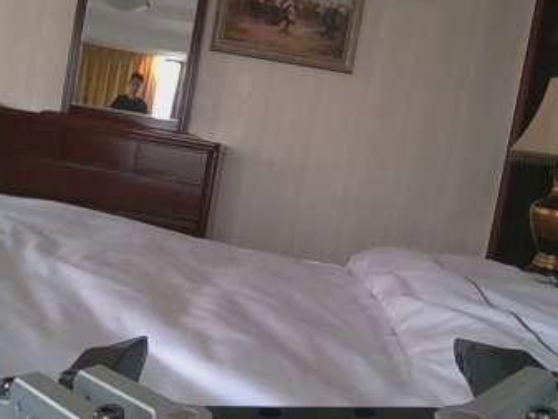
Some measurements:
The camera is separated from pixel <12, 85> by 3550 mm.
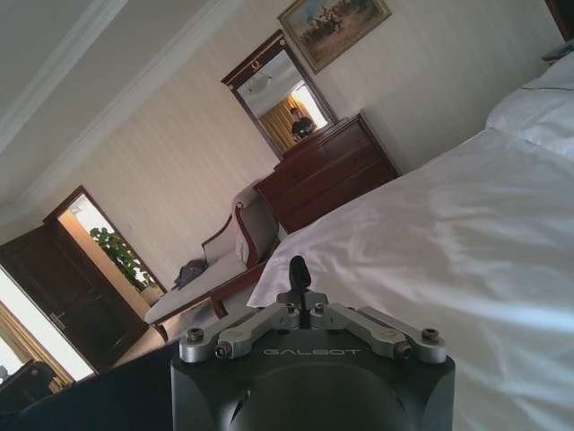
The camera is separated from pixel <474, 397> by 458 mm.
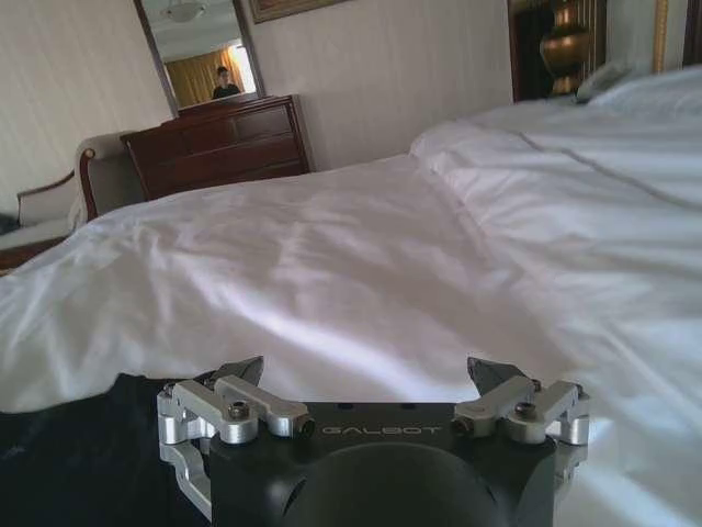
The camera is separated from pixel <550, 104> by 1351 mm.
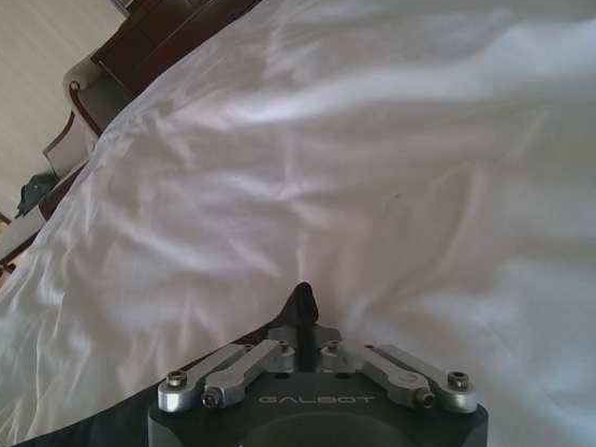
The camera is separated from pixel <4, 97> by 3318 mm.
